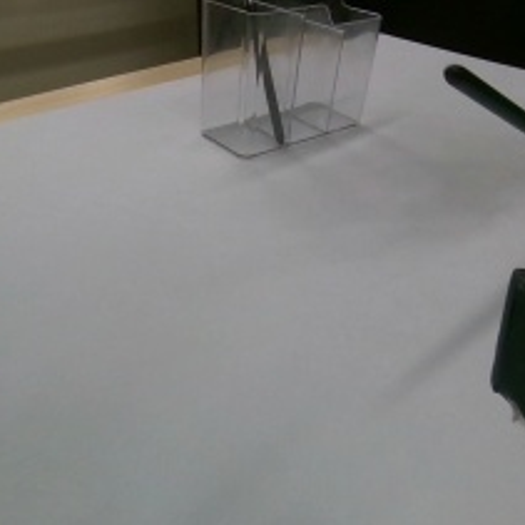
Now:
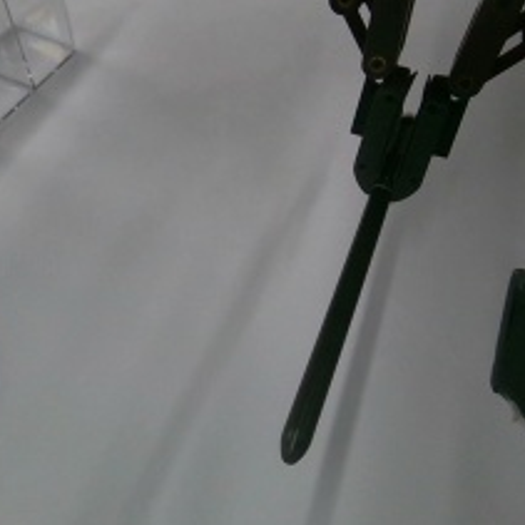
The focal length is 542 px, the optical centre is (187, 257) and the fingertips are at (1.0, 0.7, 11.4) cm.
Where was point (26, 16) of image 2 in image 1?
[342, 96]
